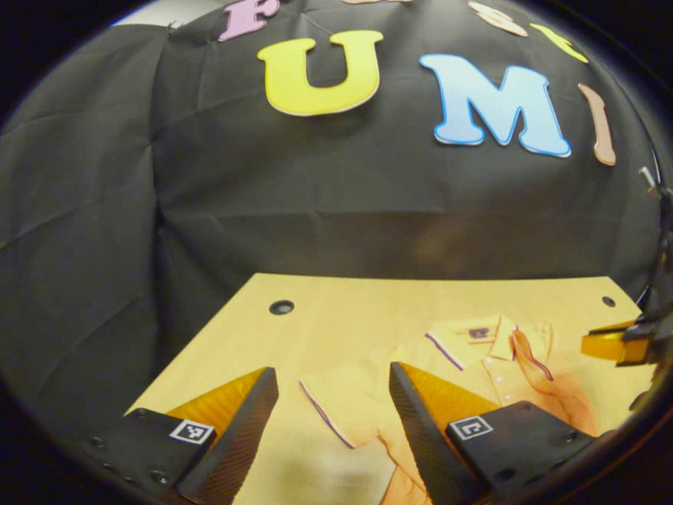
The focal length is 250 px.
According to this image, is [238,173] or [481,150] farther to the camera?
[238,173]

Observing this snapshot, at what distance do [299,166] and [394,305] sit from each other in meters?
0.464

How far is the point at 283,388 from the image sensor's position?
316mm

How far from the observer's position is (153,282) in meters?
0.725

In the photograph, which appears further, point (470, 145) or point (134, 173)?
point (134, 173)

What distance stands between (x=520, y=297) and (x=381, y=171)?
0.504 meters

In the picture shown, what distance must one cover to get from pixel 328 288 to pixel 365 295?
3.85 inches

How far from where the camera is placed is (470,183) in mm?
522

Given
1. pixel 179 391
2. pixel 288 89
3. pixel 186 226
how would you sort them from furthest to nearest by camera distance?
pixel 186 226
pixel 288 89
pixel 179 391

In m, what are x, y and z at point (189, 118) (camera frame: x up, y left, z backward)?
(0.529, 0.501, -0.612)

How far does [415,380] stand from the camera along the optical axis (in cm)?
11.6

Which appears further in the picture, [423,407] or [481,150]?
[481,150]

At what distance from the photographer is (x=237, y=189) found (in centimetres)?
66.9

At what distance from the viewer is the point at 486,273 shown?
1.929 ft

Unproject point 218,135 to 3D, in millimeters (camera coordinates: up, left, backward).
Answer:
(418, 365, -622)

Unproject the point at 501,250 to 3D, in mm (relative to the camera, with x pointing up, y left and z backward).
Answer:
(9, -445, -556)

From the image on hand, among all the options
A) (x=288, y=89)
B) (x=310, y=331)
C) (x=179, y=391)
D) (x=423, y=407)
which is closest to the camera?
(x=423, y=407)

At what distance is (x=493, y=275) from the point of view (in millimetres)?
585

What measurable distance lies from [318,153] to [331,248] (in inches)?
11.63

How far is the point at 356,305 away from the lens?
0.536 meters

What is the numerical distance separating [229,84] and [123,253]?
735 millimetres

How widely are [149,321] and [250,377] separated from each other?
869mm

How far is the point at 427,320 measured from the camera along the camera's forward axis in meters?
0.462
